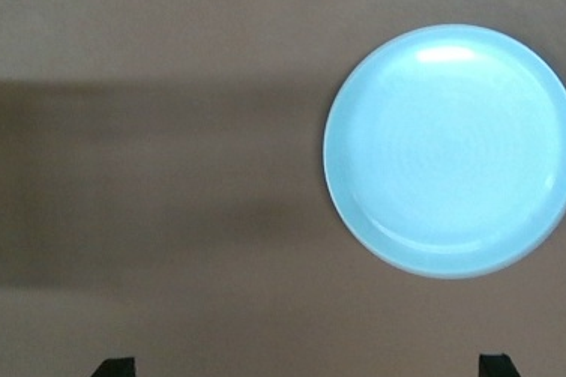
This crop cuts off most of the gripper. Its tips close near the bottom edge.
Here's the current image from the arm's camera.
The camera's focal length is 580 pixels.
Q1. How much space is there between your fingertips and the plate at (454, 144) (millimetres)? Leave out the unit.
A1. 294

